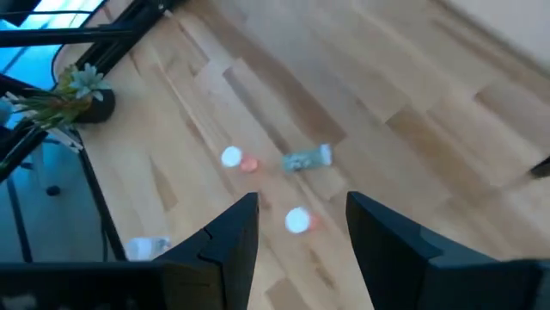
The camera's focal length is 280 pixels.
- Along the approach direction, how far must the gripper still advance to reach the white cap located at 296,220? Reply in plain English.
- The along-axis distance from the fingertips to the white cap located at 296,220 works out to 17.2 cm.
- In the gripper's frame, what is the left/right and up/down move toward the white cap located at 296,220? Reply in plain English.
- In the gripper frame, pointing the fingers straight at the white cap located at 296,220 calls for a shift of 0.6 cm right and 12.1 cm down.
